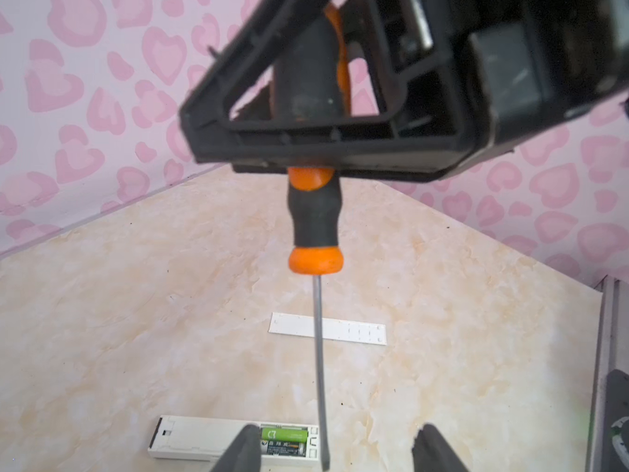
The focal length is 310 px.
Question: From the gripper, is the slim white remote at pixel <200, 439> toward the left or right edge of the image?
Answer: Left.

Question: To place the slim white remote at pixel <200, 439> at the orange-and-black screwdriver at pixel <314, 216>, which direction across the image would it travel, left or right?
Answer: Right.

Question: Look at the slim white remote at pixel <200, 439>. Is the orange-and-black screwdriver at pixel <314, 216> farther from the camera than that, or closer?
Answer: Closer.

Question: To bring the slim white remote at pixel <200, 439> over to the orange-and-black screwdriver at pixel <314, 216>, does the robot need to move it down or up in the image?
Answer: Up.

